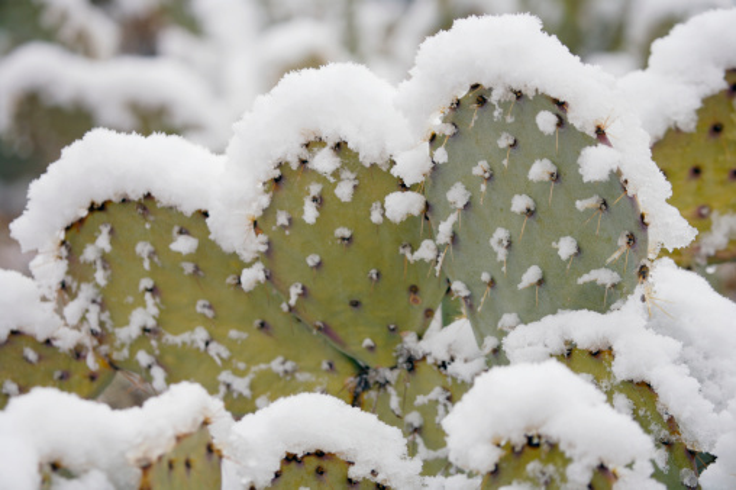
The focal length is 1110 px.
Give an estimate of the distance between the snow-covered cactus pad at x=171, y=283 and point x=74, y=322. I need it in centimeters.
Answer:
5.9
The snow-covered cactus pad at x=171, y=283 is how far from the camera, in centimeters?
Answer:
61.6
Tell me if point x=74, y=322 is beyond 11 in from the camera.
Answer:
Yes
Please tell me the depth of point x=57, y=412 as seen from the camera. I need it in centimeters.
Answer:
47.9
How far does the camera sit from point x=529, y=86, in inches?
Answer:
20.6
